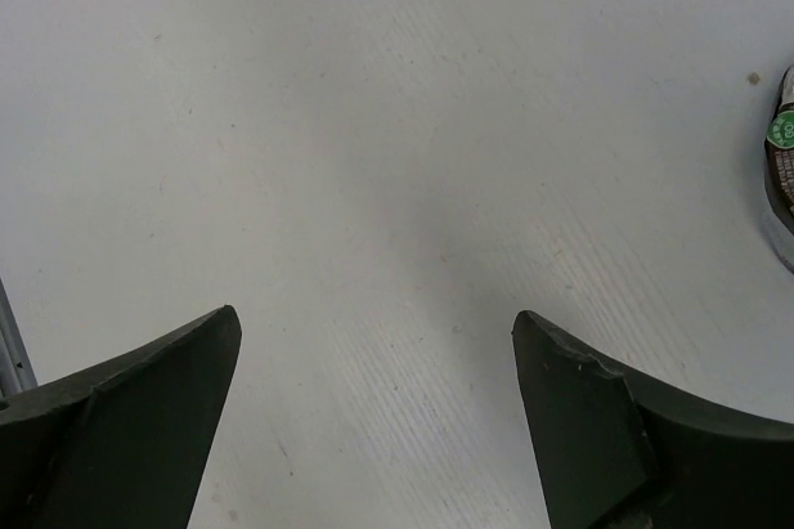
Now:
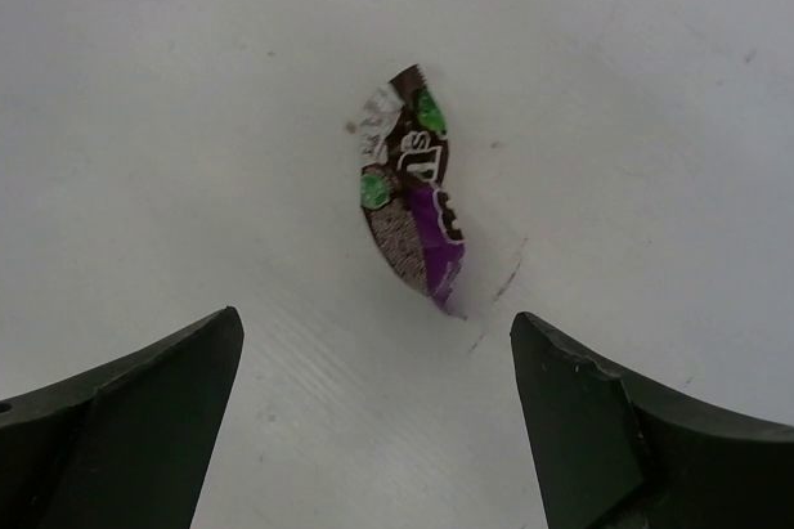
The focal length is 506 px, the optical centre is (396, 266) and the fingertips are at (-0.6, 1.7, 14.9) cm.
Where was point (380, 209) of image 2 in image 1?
[790, 149]
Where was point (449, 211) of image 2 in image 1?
out of view
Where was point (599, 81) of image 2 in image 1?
out of view
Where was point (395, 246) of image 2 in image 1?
out of view
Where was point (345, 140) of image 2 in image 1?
[744, 90]
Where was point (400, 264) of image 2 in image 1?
out of view
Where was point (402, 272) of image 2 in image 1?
out of view
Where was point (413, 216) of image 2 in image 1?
out of view
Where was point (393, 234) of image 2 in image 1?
out of view
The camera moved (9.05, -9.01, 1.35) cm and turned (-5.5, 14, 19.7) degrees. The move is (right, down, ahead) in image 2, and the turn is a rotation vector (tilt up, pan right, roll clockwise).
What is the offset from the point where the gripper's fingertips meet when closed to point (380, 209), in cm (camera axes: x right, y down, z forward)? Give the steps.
Match in image 1: (790, 149)
Lens distortion: small
Without the rotation = (790, 149) rotated by (5.5, -14, -19.7) degrees = (571, 21)
Disparity in x = 571 − 380 = 191 px
Pixels from centre = 571 − 396 = 175 px
Depth = (focal length × move right − pixels from centre × move ahead) / disparity = (506 × 9.05 − 175 × 1.35) / 191 = (4579.3 − 236.25) / 191 = 4343.05 / 191 = 22.7 cm
Right of the camera = (x − centre x) × depth / focal length = (380 − 396) × 22.7 / 506 = -0.7 cm
Down from the camera = (y − centre y) × depth / focal length = (209 − 266) × 22.7 / 506 = -2.6 cm
Offset = (right, down, depth) − fingertips = (-0.7, -2.6, 22.7) − (-0.6, 1.7, 14.9) = (-0.1, -4.3, 7.8) cm
If I closed now, would that point be between the fingertips? no
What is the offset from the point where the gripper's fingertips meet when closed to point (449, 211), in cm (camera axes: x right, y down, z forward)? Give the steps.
Match in image 1: out of view, so can't triangulate
Estimated depth ≈ 22.1 cm
Right of the camera = (x − centre x) × depth / focal length = (449 − 396) × 22.1 / 506 = 2.3 cm
Down from the camera = (y − centre y) × depth / focal length = (211 − 266) × 22.1 / 506 = -2.4 cm
Offset = (right, down, depth) − fingertips = (2.3, -2.4, 22.1) − (-0.6, 1.7, 14.9) = (2.9, -4.1, 7.2) cm
If I closed now, would that point be between the fingertips? no
